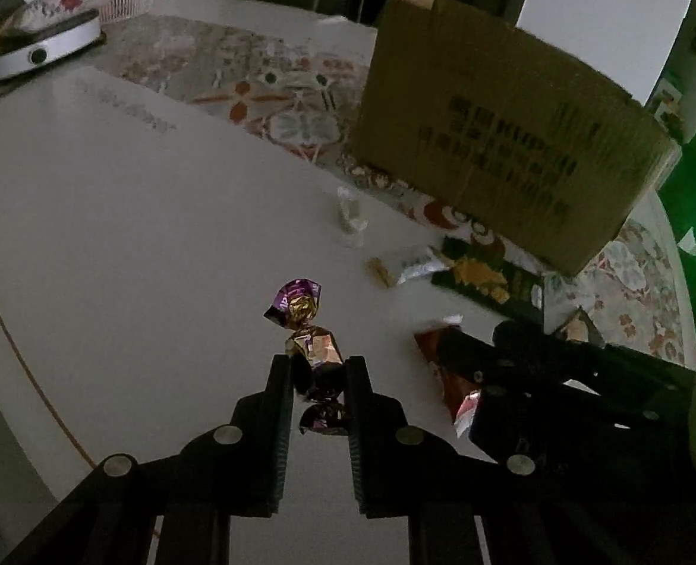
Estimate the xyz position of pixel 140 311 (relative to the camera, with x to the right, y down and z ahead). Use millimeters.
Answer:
(-117, 17, 183)

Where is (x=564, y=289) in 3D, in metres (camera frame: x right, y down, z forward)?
(0.182, 0.006, 0.267)

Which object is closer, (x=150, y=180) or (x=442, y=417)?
(x=442, y=417)

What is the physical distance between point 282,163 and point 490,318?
201 mm

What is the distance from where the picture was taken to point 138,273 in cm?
19.7

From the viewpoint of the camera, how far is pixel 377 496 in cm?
6.7

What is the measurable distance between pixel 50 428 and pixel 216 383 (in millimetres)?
97

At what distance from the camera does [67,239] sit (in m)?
0.198

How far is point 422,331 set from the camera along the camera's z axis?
214 mm

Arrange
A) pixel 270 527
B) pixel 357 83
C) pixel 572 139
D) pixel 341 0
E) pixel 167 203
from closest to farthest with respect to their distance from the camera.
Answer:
pixel 270 527 < pixel 572 139 < pixel 167 203 < pixel 357 83 < pixel 341 0

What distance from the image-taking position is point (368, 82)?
0.814 feet

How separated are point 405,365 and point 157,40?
64.7 cm

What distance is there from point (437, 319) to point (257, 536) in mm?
159

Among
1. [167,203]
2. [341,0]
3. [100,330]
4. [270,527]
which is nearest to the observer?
[270,527]

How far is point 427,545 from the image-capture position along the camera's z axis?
0.167 ft

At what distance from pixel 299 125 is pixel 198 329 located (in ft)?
0.773

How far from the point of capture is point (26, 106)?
29.7 cm

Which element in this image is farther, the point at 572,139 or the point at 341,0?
the point at 341,0

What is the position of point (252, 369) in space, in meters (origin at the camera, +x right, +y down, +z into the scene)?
(-0.048, 0.045, 0.178)

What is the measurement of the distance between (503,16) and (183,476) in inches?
61.49

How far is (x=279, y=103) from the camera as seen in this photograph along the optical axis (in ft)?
1.167

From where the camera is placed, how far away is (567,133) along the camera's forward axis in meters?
0.200

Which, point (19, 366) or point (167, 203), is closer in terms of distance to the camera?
point (19, 366)
